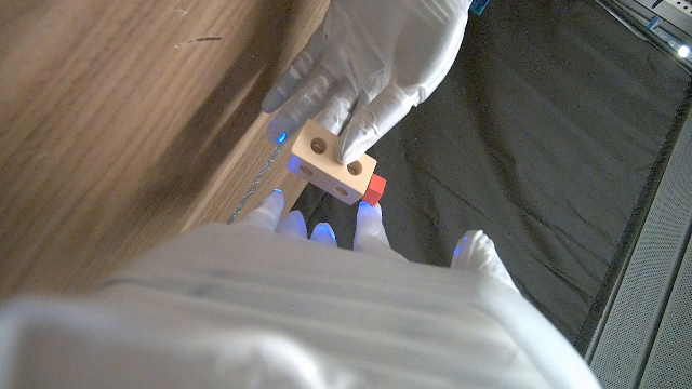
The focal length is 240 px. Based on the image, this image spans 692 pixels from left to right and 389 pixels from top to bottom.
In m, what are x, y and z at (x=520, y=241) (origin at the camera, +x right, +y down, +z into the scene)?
(0.459, 0.096, 0.647)

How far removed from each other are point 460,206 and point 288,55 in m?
0.555

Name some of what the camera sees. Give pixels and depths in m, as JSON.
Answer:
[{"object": "block", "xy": [335, 164], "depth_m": 0.178}, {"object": "screw", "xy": [372, 191], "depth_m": 0.177}]

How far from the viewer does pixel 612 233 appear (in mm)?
662

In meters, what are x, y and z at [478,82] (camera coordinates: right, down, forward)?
(0.374, -0.323, 0.699)

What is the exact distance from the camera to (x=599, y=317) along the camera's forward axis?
63.2cm

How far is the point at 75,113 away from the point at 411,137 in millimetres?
635

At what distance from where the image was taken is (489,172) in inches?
26.25

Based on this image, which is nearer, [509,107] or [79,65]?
[79,65]

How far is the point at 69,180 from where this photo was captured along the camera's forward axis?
141 mm

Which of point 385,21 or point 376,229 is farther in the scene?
point 385,21

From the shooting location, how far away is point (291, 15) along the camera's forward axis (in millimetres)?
232

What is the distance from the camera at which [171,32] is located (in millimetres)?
147

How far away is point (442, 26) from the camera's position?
0.520 feet

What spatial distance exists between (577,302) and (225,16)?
90.8 centimetres

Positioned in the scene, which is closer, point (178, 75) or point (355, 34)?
point (178, 75)

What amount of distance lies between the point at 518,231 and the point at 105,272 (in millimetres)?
797

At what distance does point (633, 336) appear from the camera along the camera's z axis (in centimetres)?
107.7
